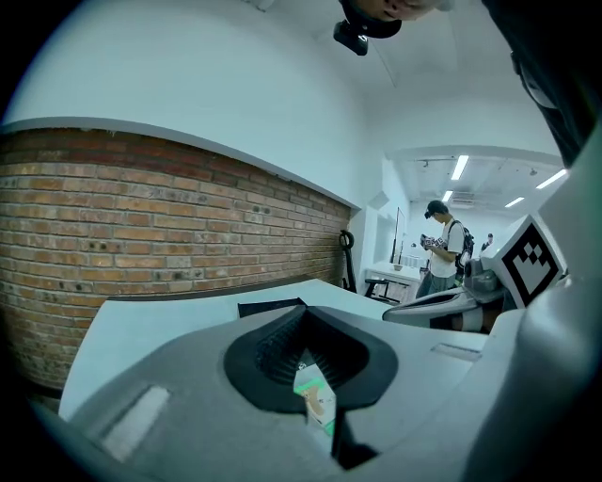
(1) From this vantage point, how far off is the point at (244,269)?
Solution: about 0.74m
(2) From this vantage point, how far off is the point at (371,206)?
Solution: about 1.52m
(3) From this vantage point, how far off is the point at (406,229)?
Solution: about 5.13m
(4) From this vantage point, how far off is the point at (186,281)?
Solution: about 0.53m
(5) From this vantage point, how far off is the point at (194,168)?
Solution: about 0.51m
